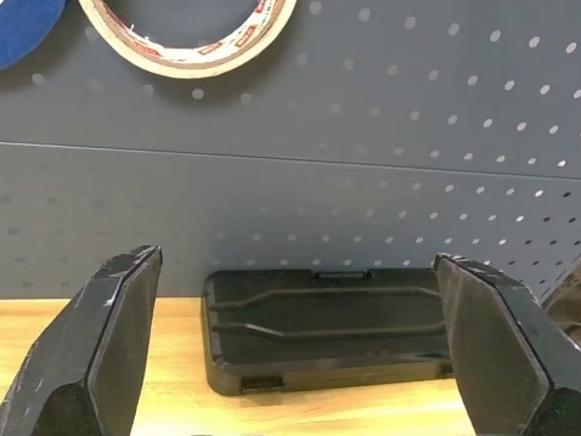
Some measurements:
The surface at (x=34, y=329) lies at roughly 307 mm from the camera.
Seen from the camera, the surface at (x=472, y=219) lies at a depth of 354 mm.
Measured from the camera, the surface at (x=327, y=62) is 247 mm away.
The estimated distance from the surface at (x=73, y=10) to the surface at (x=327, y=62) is 120 mm.
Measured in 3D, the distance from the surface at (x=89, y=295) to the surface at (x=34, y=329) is 256 mm.
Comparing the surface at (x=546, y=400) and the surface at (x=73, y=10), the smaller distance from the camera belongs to the surface at (x=546, y=400).
